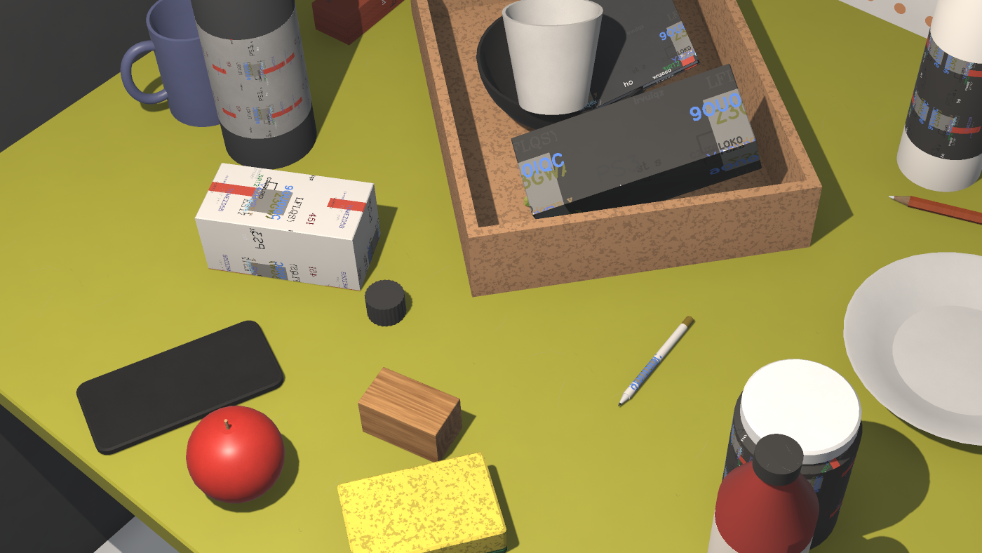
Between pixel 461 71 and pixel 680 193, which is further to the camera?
pixel 461 71

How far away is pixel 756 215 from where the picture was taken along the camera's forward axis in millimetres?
1179

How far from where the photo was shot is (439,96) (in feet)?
4.117

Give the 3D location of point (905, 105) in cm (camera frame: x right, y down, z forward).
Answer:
(39.9, -16.4, 133.9)

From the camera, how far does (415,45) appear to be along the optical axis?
141.9cm

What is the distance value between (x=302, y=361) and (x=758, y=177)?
449mm

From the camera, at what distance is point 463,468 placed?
104.4 cm

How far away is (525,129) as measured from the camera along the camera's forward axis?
1.328m

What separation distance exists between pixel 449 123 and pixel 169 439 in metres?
0.365

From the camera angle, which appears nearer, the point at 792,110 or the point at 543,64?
the point at 543,64

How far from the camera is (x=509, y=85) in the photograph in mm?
1351

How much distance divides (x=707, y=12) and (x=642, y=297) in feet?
1.198

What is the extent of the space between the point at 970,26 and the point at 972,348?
0.857 feet

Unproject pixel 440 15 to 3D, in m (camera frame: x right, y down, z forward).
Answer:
(-0.053, -0.270, 1.446)

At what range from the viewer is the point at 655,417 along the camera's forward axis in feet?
3.635

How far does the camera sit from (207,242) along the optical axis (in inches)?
47.17
